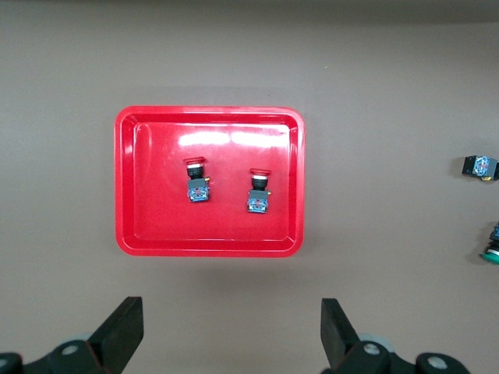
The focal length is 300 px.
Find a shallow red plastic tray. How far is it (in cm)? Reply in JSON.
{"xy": [238, 139], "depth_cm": 55.1}
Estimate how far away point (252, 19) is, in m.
0.540
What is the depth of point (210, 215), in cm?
55.8
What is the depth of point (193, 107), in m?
0.524
